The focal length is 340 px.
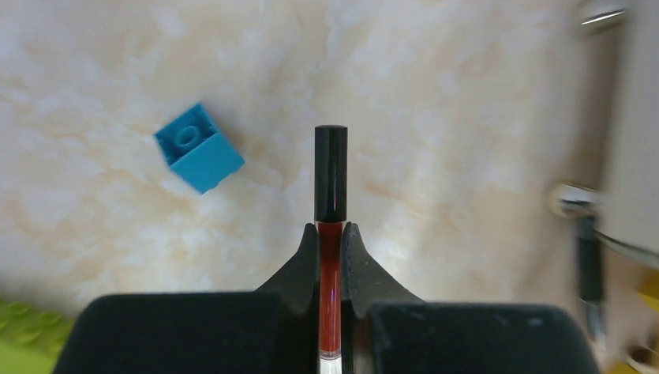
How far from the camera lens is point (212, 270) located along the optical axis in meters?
0.212

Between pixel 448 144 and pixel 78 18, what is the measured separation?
232 mm

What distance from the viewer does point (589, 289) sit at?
249 millimetres

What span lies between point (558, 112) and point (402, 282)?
166 millimetres

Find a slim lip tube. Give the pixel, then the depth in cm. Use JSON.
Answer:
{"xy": [330, 167], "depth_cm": 12.2}

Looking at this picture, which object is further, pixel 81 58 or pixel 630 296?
pixel 630 296

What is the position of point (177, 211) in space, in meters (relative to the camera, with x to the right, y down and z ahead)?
(-0.092, 0.015, 0.206)

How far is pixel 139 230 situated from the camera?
0.666ft

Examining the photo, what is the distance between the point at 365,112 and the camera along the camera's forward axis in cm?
21.9

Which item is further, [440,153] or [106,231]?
[440,153]

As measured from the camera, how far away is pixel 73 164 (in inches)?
7.63

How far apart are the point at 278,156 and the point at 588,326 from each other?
10.88 inches

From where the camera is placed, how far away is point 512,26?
23.0 cm

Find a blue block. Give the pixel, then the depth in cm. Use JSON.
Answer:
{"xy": [199, 149], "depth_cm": 17.4}

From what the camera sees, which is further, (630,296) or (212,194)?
(630,296)

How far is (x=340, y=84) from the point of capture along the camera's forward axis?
215mm

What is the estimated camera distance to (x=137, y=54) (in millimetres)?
194

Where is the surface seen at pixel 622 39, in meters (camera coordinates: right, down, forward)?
(0.216, -0.108, 0.246)

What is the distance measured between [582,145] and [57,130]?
34.5 centimetres
